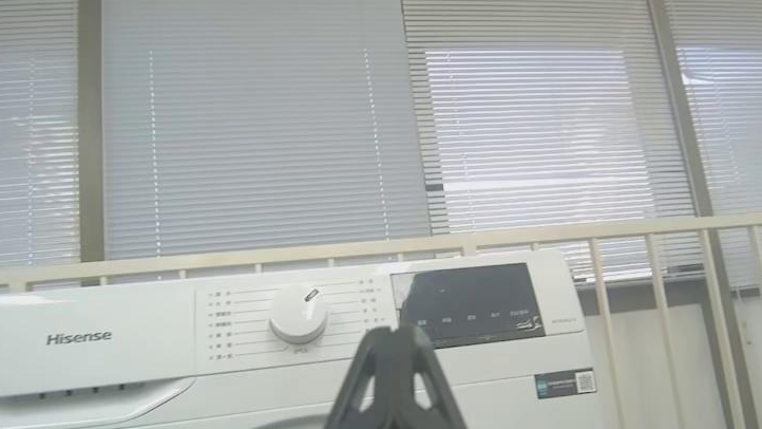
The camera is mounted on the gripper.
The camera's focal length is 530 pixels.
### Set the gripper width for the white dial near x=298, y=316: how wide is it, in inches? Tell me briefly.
For the white dial near x=298, y=316, the width is 2.0 inches.

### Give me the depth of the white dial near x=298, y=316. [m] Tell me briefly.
The camera sees the white dial near x=298, y=316 at a depth of 0.476 metres.

